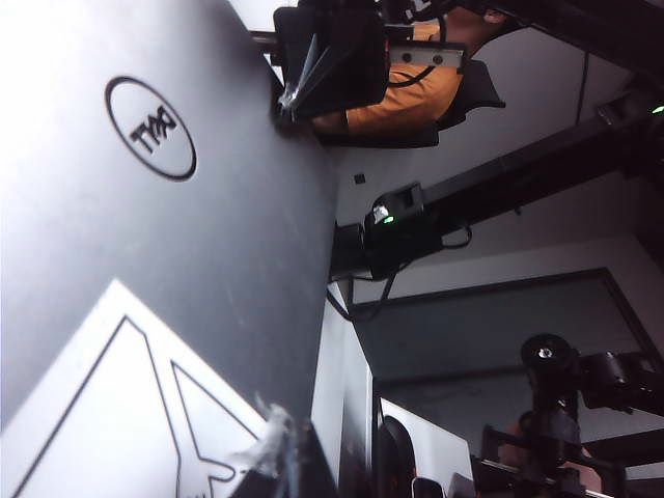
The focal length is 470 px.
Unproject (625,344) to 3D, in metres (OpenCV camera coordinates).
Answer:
(1.537, 0.513, 2.561)

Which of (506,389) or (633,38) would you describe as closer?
(633,38)

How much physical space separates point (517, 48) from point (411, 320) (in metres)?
1.516

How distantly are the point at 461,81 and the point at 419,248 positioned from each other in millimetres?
962

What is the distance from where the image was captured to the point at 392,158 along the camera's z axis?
249.3 cm

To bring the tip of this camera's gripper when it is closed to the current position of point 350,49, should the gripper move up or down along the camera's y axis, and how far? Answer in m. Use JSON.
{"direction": "up", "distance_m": 0.152}

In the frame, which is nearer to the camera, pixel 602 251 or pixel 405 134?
pixel 405 134

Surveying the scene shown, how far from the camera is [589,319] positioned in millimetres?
2670

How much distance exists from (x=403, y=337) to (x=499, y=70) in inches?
58.25

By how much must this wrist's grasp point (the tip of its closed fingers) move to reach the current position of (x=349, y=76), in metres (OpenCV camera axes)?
(0.014, -0.142, 0.187)

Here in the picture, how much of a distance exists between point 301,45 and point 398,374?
2.447 meters

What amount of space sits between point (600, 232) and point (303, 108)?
319.0 cm

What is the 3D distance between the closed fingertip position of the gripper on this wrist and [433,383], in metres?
2.562

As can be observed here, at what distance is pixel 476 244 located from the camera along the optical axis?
3.033 metres

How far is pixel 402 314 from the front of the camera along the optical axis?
2.801 metres

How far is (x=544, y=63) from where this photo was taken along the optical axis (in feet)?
7.047

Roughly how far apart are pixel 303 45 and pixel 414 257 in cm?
29.0

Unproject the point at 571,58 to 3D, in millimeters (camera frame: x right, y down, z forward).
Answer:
(1039, -865, 2136)

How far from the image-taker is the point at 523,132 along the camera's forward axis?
2.358 meters

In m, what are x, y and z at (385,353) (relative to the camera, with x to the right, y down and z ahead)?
(0.251, 0.582, 2.656)

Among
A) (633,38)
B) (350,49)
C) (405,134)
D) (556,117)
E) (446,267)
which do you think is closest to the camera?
(350,49)

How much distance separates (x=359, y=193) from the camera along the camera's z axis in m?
2.695

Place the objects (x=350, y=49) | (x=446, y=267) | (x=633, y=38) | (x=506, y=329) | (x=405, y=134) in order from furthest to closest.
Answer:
1. (x=446, y=267)
2. (x=506, y=329)
3. (x=405, y=134)
4. (x=633, y=38)
5. (x=350, y=49)

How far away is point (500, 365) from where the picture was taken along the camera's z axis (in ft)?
8.316

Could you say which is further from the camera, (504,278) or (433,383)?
(504,278)

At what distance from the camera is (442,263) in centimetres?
305.2
